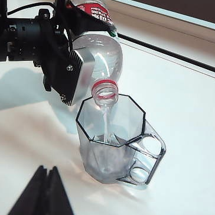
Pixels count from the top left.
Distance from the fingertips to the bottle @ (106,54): 22.3 cm.
